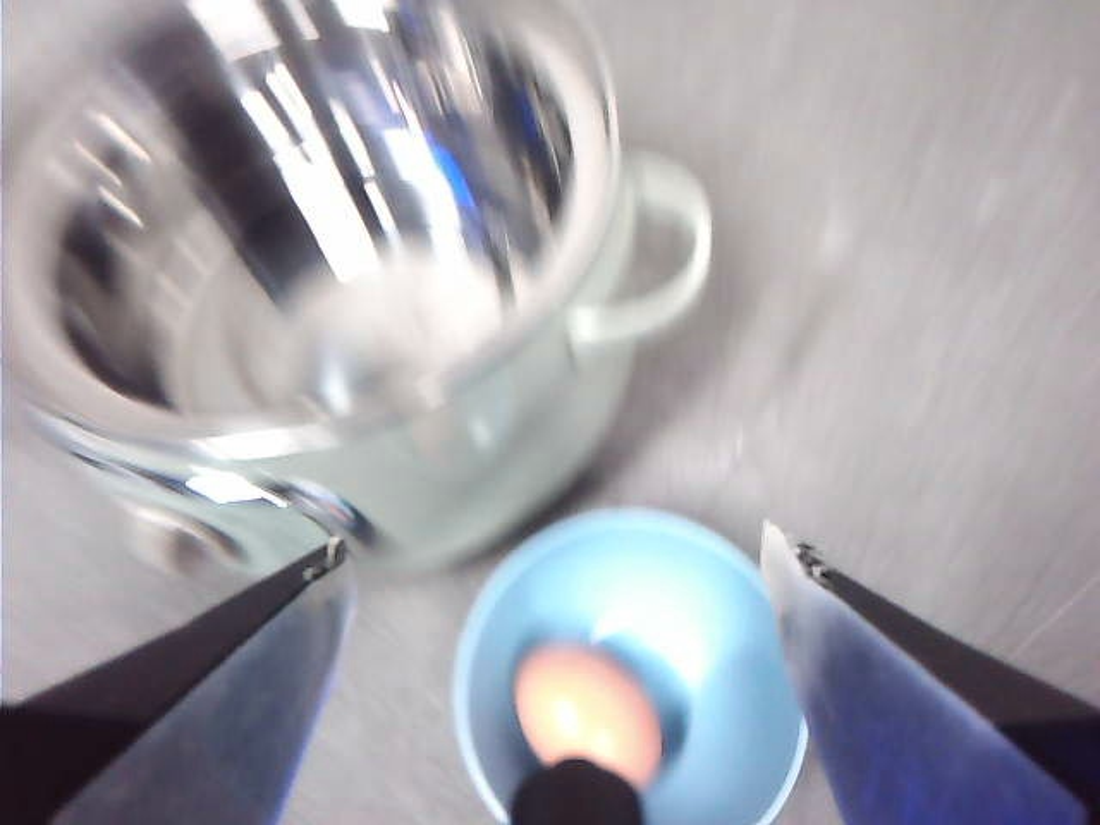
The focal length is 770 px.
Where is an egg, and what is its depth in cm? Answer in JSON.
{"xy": [581, 705], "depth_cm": 28.3}
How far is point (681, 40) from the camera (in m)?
0.502
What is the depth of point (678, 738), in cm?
29.6
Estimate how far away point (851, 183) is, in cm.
43.3
